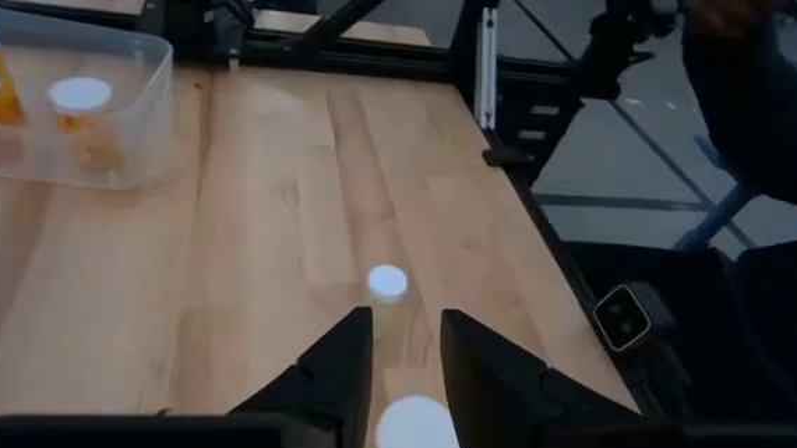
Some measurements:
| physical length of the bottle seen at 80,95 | 7.9 centimeters |
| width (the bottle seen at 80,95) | 4.0 centimeters |
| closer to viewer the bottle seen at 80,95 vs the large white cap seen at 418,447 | the large white cap |
